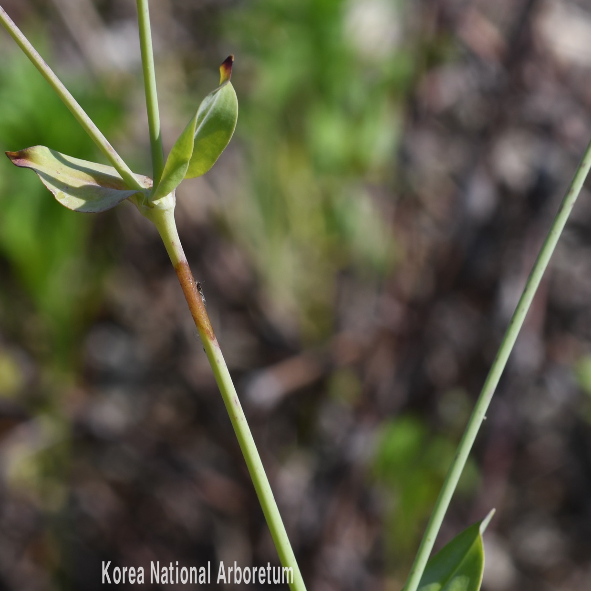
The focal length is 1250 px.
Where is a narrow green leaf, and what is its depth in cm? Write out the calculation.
Position in the image: (77, 179)
Opposite edges: (5, 154), (129, 197)
Span in pixels = √((129 - 5)² + (197 - 154)²) = 131 px
Real span ≈ 1.6 cm
Distance from the camera = focal length × real span / span in pixels = 1250 × 1.6 / 131 = 15.3 cm
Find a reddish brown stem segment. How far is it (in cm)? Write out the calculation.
Position in the image: (194, 300)
Opposite edges: (180, 260), (216, 344)
Span in pixels = √((216 - 180)² + (344 - 260)²) = 91 px
Real span ≈ 1.1 cm
Distance from the camera = focal length × real span / span in pixels = 1250 × 1.1 / 91 = 15.1 cm
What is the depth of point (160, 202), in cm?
15.0
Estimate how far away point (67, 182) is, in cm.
15.3
